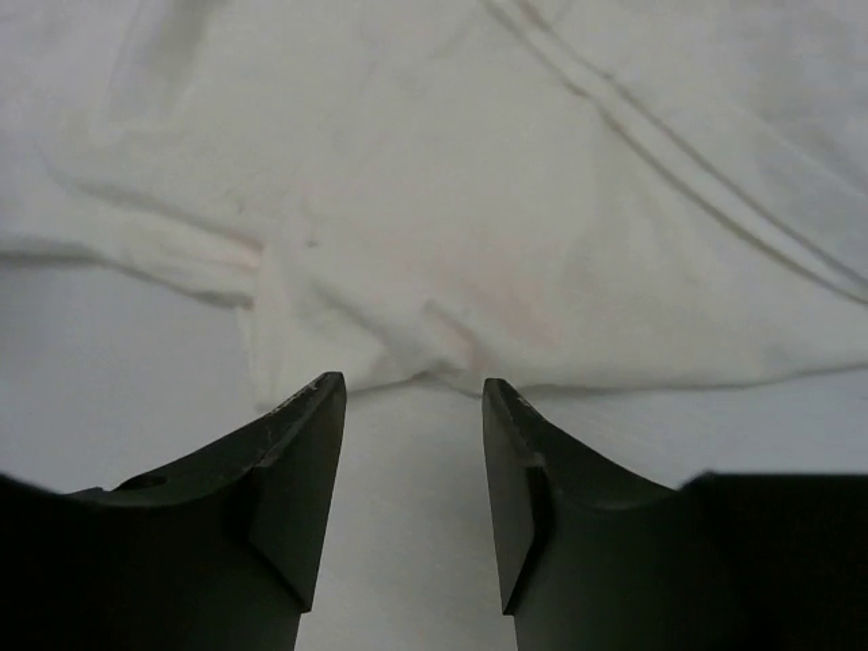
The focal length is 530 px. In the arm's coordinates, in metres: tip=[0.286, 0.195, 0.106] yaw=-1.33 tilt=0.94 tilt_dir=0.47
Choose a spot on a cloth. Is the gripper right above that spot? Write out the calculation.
Cloth: at (586, 193)
Going straight down, the gripper lands at: (482, 375)
Error right in the image ~ 0.045 m
Error up in the image ~ 0.079 m
Image right, in the arm's axes = (cos(yaw), sin(yaw)) = (cos(-1.33), sin(-1.33)) = (0.238, -0.971)
Image up, in the arm's axes = (-sin(yaw), cos(yaw)) = (0.971, 0.238)
Move = error right * image right + error up * image up = 0.045 * (0.238, -0.971) + 0.079 * (0.971, 0.238) = (0.087, -0.025) m
Target = tip + move = (0.286, 0.195) + (0.087, -0.025) = (0.373, 0.170) m
Distance to move = sqrt(0.087**2 + (-0.025)**2) = 0.091 m
Lined up (within 0.02 m)? 0.091 >= 0.02, so no
